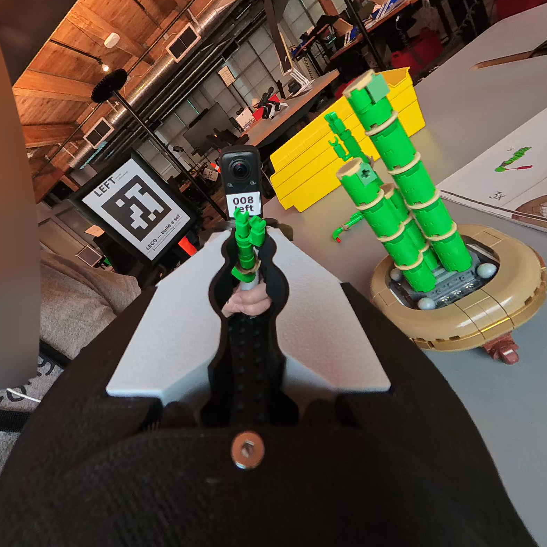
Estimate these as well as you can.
<question>Of the green sprig at (x=247, y=247) and the loose sprig at (x=347, y=228), which has the smaller depth?</question>
<answer>The green sprig</answer>
<question>At what distance from the camera does the spot at (x=517, y=296) appear? A rough figure will do.</question>
<answer>165 millimeters</answer>
<question>What's the camera depth reading for the spot at (x=409, y=50)? A rough figure will do.</question>
<answer>3050 millimeters</answer>
<question>camera to the spot at (x=53, y=4) distance pls
A rough figure will do.</question>
<answer>2113 millimeters</answer>
<question>Along the viewing direction, how far away is the spot at (x=361, y=114)? A rough figure will do.</question>
<answer>140 millimeters</answer>
